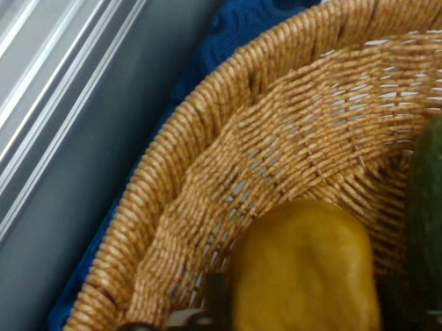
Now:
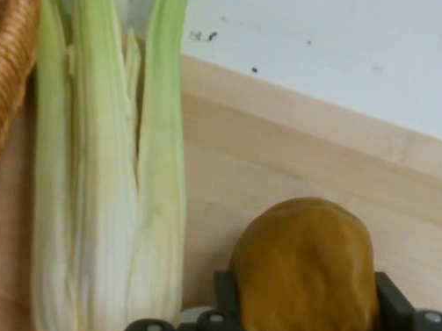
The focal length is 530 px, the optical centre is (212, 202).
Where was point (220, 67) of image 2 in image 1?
out of view
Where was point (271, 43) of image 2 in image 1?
out of view
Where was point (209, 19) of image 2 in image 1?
out of view
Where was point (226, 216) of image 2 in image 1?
out of view
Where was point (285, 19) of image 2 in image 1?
out of view
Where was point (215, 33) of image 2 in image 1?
out of view
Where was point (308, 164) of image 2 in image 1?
out of view
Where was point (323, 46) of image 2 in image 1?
out of view
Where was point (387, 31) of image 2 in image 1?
out of view
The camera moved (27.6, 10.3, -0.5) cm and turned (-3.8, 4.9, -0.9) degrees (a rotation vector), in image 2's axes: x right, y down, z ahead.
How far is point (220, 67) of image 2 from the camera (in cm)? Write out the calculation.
Same point in image 1: out of view, so can't triangulate
Depth ≈ 26.3 cm
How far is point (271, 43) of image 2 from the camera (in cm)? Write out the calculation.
Same point in image 1: out of view, so can't triangulate
Depth ≈ 28.0 cm
